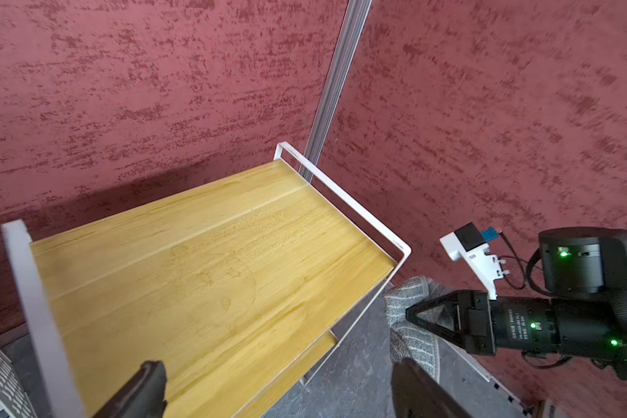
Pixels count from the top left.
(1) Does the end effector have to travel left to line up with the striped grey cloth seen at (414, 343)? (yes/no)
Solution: no
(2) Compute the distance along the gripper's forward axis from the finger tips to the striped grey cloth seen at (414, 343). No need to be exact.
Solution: roughly 21 centimetres
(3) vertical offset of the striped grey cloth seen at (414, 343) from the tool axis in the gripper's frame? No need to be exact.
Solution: down 24 centimetres
